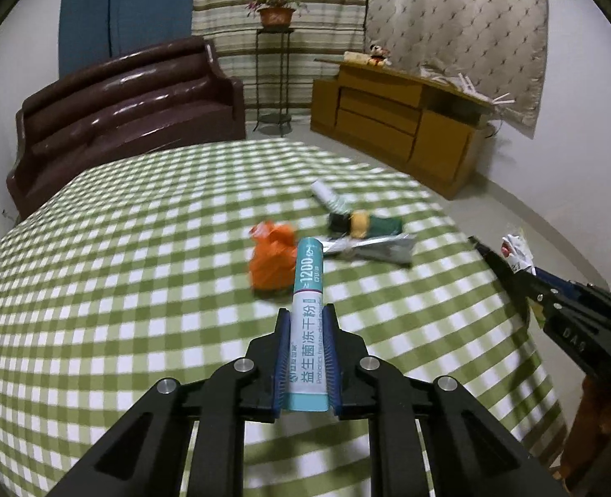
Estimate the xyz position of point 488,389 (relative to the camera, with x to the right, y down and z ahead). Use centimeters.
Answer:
(12.6, 9.6, 12.2)

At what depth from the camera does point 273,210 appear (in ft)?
0.819

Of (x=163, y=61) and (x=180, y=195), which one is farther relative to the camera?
(x=163, y=61)

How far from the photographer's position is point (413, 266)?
0.204 metres

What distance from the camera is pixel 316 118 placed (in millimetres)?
1833

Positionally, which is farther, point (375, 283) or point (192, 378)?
point (375, 283)

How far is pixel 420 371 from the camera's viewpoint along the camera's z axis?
0.139 metres

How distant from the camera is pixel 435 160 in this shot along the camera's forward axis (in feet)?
4.139

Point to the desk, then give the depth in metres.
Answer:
[115,264], 0.192 metres

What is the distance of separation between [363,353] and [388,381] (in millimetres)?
18

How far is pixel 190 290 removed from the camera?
17.9 cm

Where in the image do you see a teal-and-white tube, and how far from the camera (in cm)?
(308, 318), 11.0 cm

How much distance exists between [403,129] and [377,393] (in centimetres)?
156.4

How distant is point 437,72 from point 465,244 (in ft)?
5.754

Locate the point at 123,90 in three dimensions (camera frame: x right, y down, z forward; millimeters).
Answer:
(-1348, -1177, 1250)

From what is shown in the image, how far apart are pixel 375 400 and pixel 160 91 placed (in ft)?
7.143

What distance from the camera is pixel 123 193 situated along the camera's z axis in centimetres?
29.3

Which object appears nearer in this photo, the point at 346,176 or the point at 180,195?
the point at 180,195

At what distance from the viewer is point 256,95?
1.756 m
